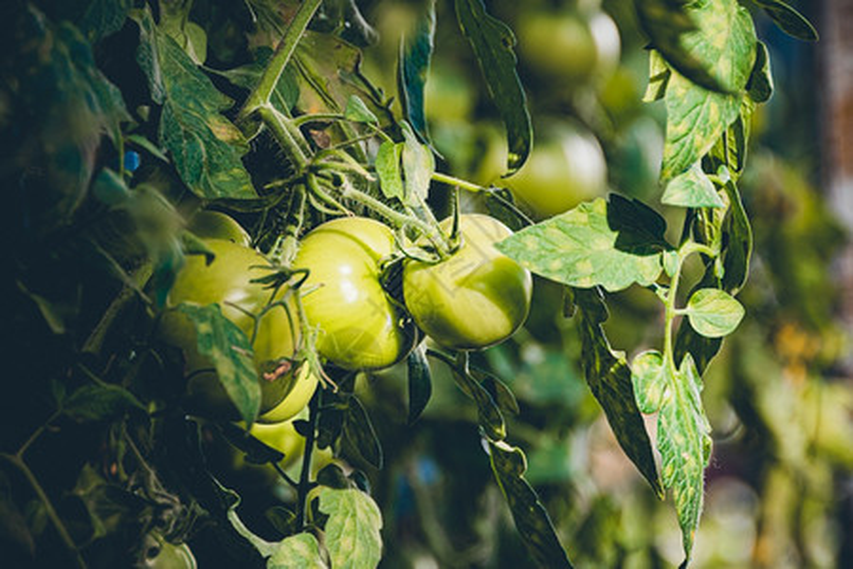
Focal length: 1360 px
1. Estimate depth: the green tomato at [239, 312]. (Unit: inches) A rough figure will do.
That's 21 in.
2. How far is the point at [90, 226] from where the picture was taken? (Unit: inches) A rough figure will do.
Approximately 19 in.
3. Estimate how far from the lens the green leaf at [613, 384] is. (Unit: inches) A rough figure will do.
Depth: 23 in.
4. How far from the green tomato at [239, 312] is the green leaf at [613, 384]? (Unit: inches) A rough figure will do.
Close to 6 in.
